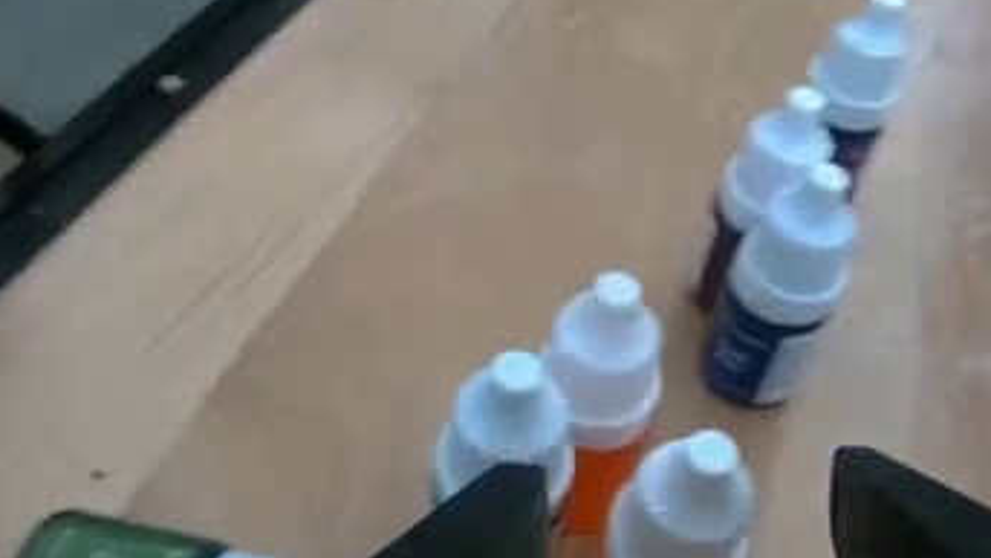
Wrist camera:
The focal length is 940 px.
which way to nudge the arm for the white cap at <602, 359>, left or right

left

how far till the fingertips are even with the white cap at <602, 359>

12 millimeters

